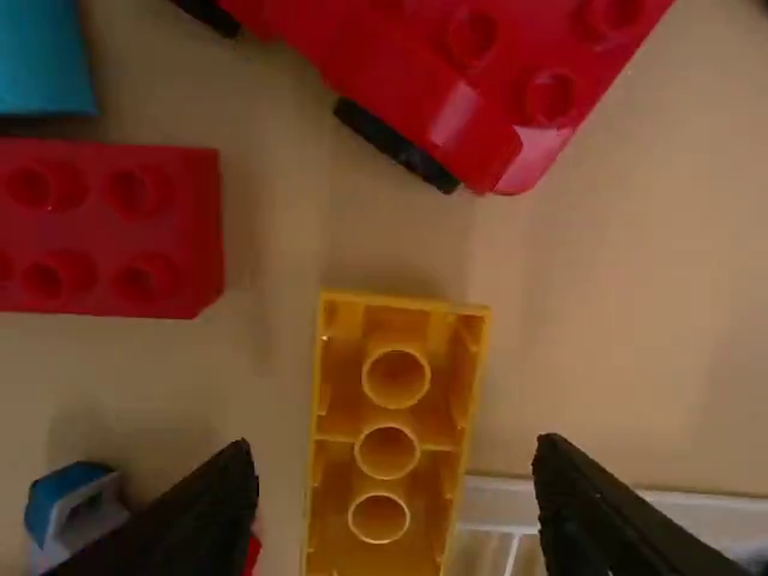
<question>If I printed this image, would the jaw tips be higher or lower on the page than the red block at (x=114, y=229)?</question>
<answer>Lower</answer>
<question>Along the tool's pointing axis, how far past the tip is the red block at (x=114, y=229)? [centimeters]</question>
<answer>1.4cm</answer>
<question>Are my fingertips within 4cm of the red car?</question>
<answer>No</answer>
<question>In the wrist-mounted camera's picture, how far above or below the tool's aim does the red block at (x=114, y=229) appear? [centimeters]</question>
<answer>4.5cm up</answer>
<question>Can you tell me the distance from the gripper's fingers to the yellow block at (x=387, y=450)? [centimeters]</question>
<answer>0.5cm</answer>
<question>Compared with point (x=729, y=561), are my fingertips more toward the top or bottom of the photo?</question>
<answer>Top</answer>
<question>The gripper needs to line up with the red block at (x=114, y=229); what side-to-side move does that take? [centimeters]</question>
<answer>5.3cm left</answer>
